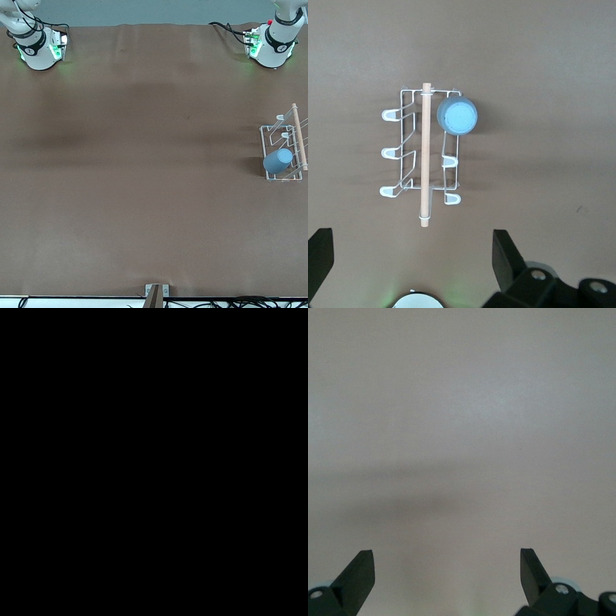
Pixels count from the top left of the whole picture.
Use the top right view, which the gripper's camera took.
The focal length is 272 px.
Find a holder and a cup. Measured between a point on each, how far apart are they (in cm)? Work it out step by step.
Holder: pixel (425, 155), depth ≈ 45.5 cm
Cup: pixel (456, 114), depth ≈ 44.9 cm
Difference across the image ≈ 8.6 cm
Depth difference = 45.5 − 44.9 = 0.6 cm
Straight-line distance = √(difference across the image² + depth difference²) = √(8.6² + 0.6²) = 8.6 cm
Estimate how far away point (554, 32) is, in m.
0.567
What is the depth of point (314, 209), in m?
0.677
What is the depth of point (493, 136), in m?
0.618
